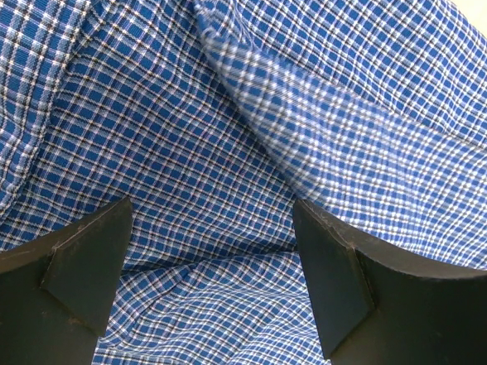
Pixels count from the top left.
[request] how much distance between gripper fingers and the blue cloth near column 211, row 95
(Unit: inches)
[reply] 2 in
